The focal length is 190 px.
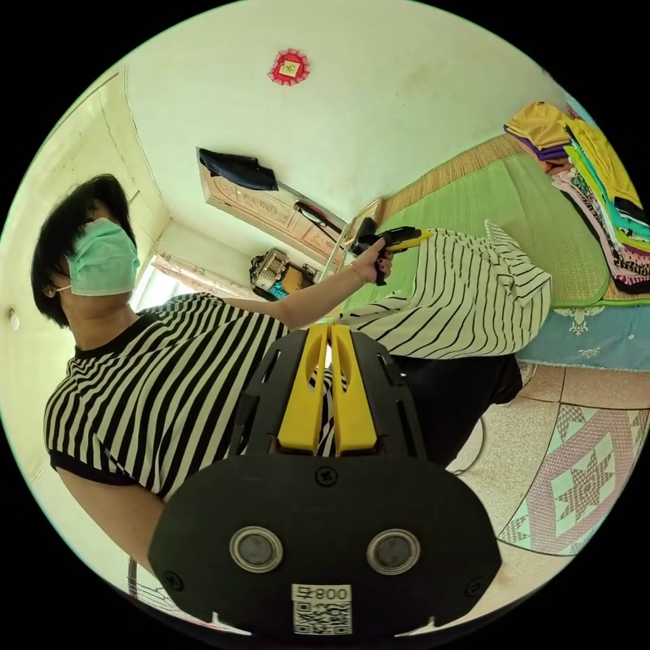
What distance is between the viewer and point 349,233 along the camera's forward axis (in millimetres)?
1377

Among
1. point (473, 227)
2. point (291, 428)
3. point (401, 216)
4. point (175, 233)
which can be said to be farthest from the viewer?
point (175, 233)

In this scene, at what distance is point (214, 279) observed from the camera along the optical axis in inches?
114.08

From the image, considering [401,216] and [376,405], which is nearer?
[376,405]

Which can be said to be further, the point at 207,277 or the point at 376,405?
the point at 207,277

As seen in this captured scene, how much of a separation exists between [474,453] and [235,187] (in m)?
2.744

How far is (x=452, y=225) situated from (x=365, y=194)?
0.874m

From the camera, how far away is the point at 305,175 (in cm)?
116.3

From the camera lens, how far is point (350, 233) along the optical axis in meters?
1.356

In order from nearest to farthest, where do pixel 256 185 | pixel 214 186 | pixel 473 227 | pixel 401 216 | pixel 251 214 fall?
pixel 473 227 < pixel 401 216 < pixel 256 185 < pixel 214 186 < pixel 251 214

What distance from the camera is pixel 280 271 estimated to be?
8.430 feet

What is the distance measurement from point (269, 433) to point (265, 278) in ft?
8.894

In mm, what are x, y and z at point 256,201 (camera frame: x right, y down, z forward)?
(-765, -1363, 1683)

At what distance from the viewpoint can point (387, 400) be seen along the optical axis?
0.234 ft

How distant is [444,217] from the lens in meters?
0.604

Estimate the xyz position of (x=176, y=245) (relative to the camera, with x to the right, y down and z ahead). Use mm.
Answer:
(-2693, -1477, 2527)

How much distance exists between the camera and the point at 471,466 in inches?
21.64

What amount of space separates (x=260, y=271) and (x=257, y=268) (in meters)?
0.243

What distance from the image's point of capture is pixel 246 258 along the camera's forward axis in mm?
3116

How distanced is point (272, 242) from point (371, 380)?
2753 mm

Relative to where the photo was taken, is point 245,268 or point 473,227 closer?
point 473,227

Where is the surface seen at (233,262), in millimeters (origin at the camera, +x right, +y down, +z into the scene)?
(-1686, -1187, 3030)
